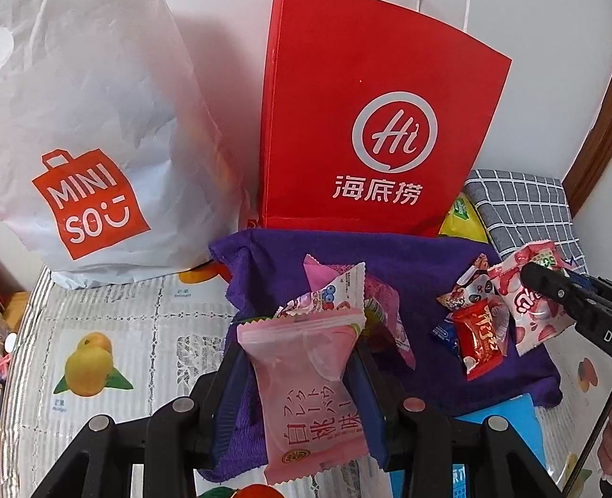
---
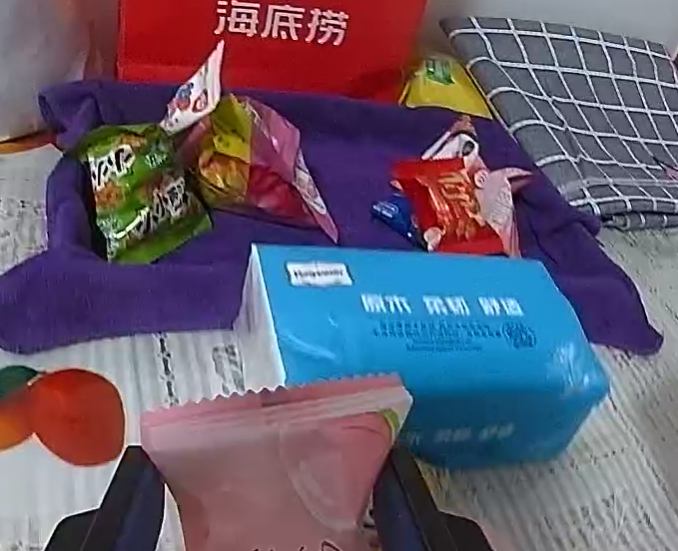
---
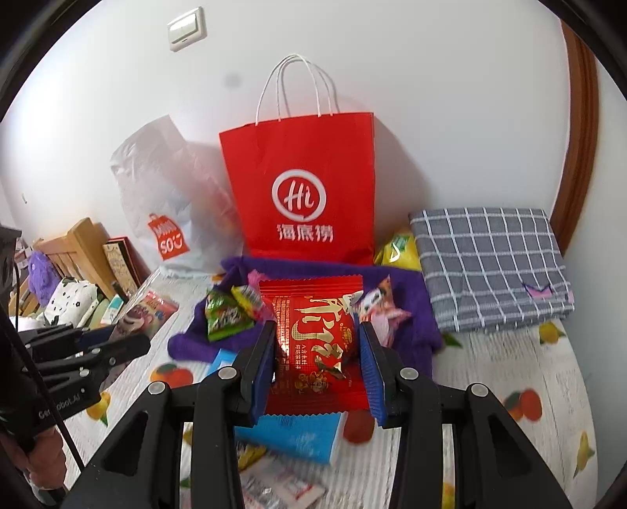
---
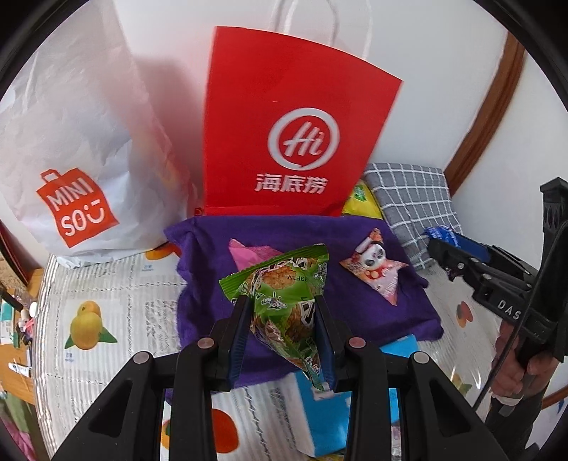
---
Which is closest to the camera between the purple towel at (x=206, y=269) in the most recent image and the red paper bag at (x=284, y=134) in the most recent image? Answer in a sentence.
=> In the comparison between the purple towel at (x=206, y=269) in the most recent image and the red paper bag at (x=284, y=134) in the most recent image, the closer to the camera is the red paper bag.
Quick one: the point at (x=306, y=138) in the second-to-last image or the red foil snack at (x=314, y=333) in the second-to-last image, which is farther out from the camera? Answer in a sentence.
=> Of the red foil snack at (x=314, y=333) in the second-to-last image and the point at (x=306, y=138) in the second-to-last image, the more distant from the viewpoint is the point at (x=306, y=138) in the second-to-last image.
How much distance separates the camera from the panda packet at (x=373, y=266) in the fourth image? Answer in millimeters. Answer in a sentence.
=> From the lens, the panda packet at (x=373, y=266) in the fourth image is about 293 millimetres away.
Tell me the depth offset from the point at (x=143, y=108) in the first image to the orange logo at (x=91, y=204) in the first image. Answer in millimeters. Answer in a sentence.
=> The depth gap between the point at (x=143, y=108) in the first image and the farther orange logo at (x=91, y=204) in the first image is 38 millimetres.
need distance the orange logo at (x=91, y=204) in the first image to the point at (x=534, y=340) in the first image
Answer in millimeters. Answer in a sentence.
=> The orange logo at (x=91, y=204) in the first image and the point at (x=534, y=340) in the first image are 359 millimetres apart.
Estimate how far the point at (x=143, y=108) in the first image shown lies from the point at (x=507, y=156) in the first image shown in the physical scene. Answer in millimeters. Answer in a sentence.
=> The distance separating the point at (x=507, y=156) in the first image shown and the point at (x=143, y=108) in the first image shown is roughly 530 millimetres.
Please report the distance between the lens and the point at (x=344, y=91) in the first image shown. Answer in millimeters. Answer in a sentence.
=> The estimated depth of the point at (x=344, y=91) in the first image shown from the camera is 207 millimetres.
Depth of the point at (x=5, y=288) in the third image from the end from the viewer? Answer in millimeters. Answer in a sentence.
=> Relative to the camera, the point at (x=5, y=288) in the third image from the end sits at a depth of 245 millimetres.
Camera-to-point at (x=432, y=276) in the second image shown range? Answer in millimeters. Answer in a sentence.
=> The point at (x=432, y=276) in the second image shown lies at roughly 274 millimetres from the camera.
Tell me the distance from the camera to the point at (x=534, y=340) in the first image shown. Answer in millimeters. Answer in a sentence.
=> The point at (x=534, y=340) in the first image shown lies at roughly 156 millimetres from the camera.
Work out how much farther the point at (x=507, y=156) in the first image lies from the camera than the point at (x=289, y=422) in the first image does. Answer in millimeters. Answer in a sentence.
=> Along the optical axis, the point at (x=507, y=156) in the first image is offset behind the point at (x=289, y=422) in the first image by 309 millimetres.
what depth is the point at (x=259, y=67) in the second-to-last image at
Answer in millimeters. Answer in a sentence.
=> The point at (x=259, y=67) in the second-to-last image is at a depth of 307 millimetres.
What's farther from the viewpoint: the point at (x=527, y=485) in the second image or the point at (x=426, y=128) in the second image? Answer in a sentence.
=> From the camera's viewpoint, the farther of the point at (x=527, y=485) in the second image and the point at (x=426, y=128) in the second image is the point at (x=426, y=128) in the second image.
